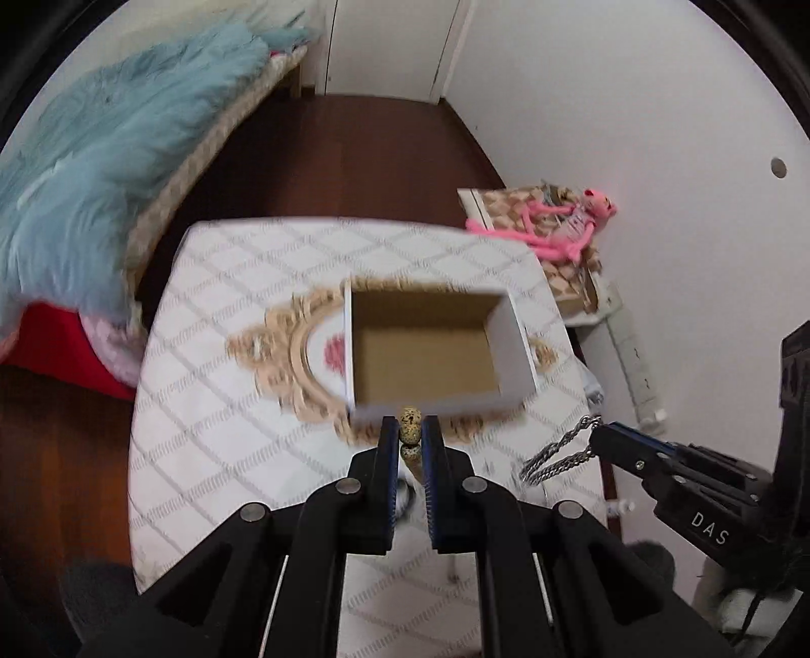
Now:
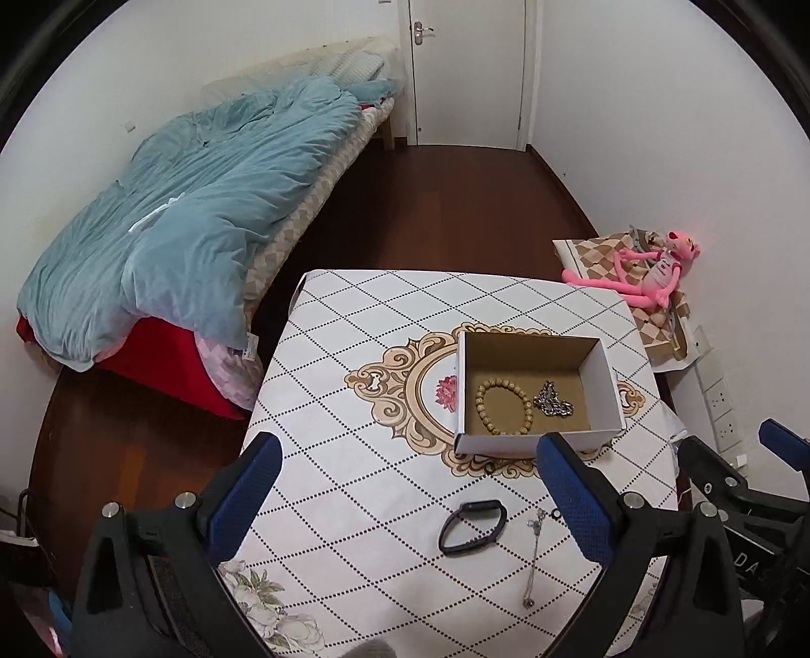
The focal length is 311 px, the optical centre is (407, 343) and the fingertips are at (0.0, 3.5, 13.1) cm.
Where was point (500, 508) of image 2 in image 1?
[406, 483]
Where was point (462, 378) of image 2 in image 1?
[349, 337]
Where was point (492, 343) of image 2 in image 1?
[384, 297]
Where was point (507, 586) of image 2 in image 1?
[427, 562]
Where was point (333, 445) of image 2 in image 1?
[216, 421]
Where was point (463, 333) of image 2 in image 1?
[350, 285]
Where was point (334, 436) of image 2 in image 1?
[217, 411]
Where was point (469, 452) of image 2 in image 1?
[363, 419]
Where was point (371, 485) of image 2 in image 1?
[261, 464]
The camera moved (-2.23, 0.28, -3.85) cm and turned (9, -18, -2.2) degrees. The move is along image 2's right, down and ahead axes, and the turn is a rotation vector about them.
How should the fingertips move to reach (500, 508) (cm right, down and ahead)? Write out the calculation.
Same point in image 1: (406, 483)
Lens distortion: too large to triangulate
Depth by eye ~ 27.5 cm
Right of the camera ~ 9.5 cm
Down from the camera ~ 16.8 cm
From the fingertips = (right, down, depth) - fingertips = (9.5, 16.8, 27.5) - (0.0, 3.5, 13.1) = (9.5, 13.3, 14.4) cm
Would closing now pinch that exact spot? no
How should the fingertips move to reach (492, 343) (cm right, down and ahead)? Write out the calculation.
Same point in image 1: (384, 297)
Lens distortion: small
With the camera's turn undone = (384, 297) rotated by (-9, 18, 2.2) degrees = (484, 347)
Shift in x = 484 - 492 = -8 px, too small to triangulate
Depth by eye ~ 35.2 cm
Right of the camera ~ 9.9 cm
Down from the camera ~ 0.0 cm
From the fingertips = (right, down, depth) - fingertips = (9.9, 0.0, 35.2) - (0.0, 3.5, 13.1) = (9.9, -3.5, 22.1) cm
Would closing now pinch that exact spot? no
